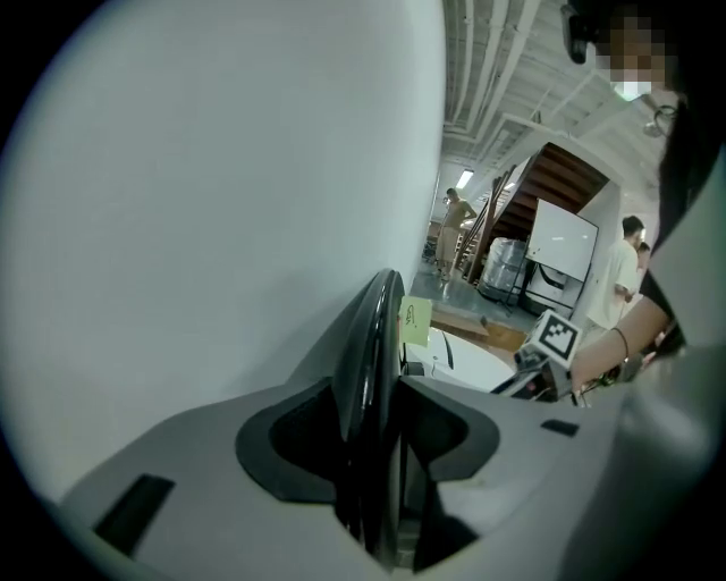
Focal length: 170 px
Operator: I want to know how far the point at column 456, row 279 is from the camera. (Unit: metres)
Robot: approx. 3.44 meters
Operator: Estimate the camera's range to the point at column 475, row 204. (Unit: metres)
Robot: approx. 3.91 meters
Operator: Estimate depth: the point at column 507, row 204. (Unit: metres)
Robot: approx. 2.29 meters
